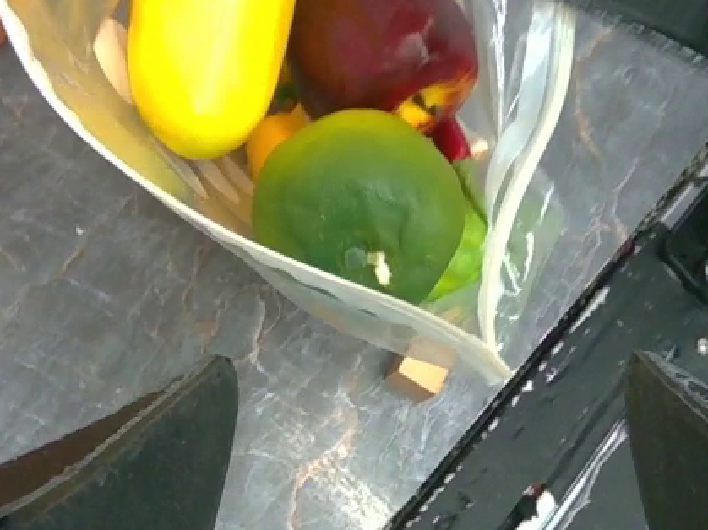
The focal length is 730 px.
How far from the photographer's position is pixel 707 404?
10.4 centimetres

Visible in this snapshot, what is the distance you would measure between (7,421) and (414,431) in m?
0.192

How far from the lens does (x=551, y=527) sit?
38.9cm

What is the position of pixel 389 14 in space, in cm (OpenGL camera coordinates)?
(1.4, 9.2, -26.8)

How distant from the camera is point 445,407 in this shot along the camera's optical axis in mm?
398

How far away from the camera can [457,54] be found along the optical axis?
266mm

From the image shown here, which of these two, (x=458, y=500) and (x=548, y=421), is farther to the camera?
(x=548, y=421)

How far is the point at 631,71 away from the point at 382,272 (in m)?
0.411

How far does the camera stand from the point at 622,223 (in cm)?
48.3

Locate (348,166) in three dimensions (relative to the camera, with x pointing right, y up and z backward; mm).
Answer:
(-1, 29, -215)

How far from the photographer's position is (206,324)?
37.5 centimetres

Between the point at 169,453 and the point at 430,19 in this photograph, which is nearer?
the point at 169,453

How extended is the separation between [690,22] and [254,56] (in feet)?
0.448

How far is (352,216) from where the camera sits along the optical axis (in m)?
0.213

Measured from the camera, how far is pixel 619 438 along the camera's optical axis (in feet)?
1.375

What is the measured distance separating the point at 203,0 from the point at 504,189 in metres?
0.121

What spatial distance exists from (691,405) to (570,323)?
0.355 meters

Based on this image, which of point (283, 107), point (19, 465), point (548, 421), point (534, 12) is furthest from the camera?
point (548, 421)

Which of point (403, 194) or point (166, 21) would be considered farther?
point (166, 21)

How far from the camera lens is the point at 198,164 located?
0.847ft

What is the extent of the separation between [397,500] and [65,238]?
0.209 meters

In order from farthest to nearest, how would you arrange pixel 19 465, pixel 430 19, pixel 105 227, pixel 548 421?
1. pixel 548 421
2. pixel 105 227
3. pixel 430 19
4. pixel 19 465

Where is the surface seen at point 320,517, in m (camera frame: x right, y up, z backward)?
(-0.016, -0.124, -0.359)
